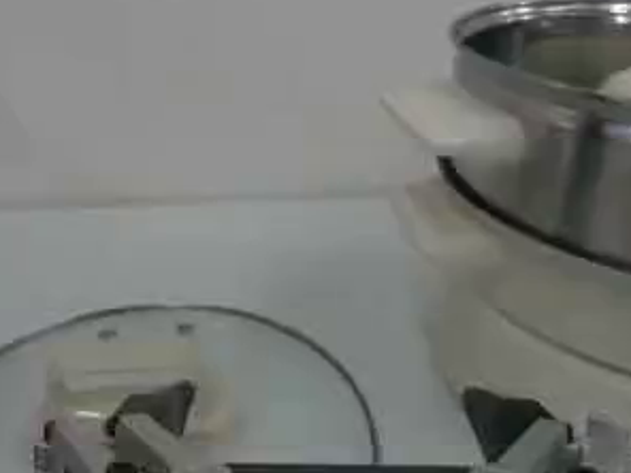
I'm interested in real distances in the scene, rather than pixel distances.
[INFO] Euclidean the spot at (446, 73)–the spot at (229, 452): 415 millimetres
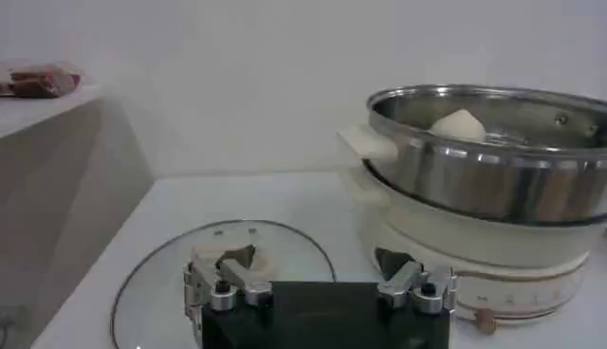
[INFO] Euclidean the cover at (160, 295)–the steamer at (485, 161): 402 millimetres
